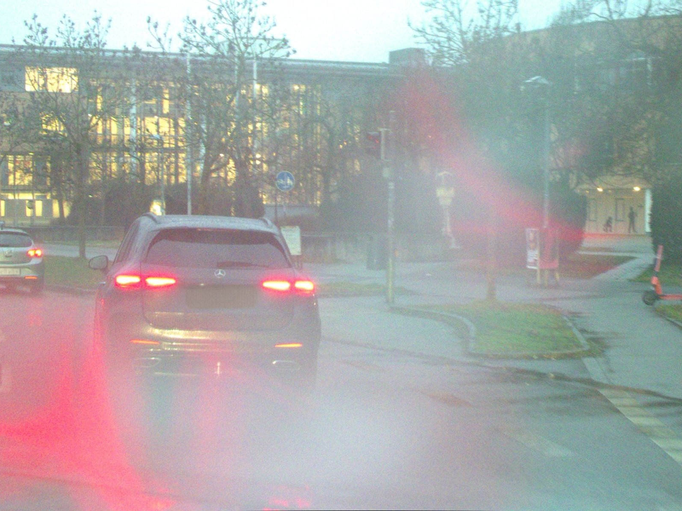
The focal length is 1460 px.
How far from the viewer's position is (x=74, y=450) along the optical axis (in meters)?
11.3

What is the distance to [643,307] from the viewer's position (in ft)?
79.5

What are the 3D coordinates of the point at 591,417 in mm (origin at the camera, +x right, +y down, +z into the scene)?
(2049, 1317, 11903)

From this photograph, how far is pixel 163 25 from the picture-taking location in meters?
37.8

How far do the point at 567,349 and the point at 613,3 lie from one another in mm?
23047

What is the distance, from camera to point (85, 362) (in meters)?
11.3

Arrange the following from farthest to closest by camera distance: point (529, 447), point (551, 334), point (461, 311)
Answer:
point (461, 311), point (551, 334), point (529, 447)

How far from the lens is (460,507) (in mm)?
7766

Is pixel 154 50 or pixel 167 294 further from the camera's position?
pixel 154 50

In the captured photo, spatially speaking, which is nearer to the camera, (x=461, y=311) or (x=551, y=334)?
(x=551, y=334)

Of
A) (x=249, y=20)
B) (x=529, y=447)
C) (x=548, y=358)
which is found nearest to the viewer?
(x=529, y=447)

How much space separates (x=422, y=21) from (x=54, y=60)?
82.7 feet

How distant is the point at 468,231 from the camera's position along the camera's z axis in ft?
173

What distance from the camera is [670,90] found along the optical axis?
34790 millimetres

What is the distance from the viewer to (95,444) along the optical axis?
37.1ft

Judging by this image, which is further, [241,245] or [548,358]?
[548,358]

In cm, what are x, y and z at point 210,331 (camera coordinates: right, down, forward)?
(-103, 59, 1152)

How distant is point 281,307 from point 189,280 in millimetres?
757

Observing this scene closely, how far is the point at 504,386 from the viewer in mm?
14271

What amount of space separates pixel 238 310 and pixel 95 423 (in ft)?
4.62

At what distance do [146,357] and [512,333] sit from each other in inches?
340

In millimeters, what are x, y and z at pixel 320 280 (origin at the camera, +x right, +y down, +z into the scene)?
(-164, 196, 11625)

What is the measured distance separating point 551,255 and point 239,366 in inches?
795
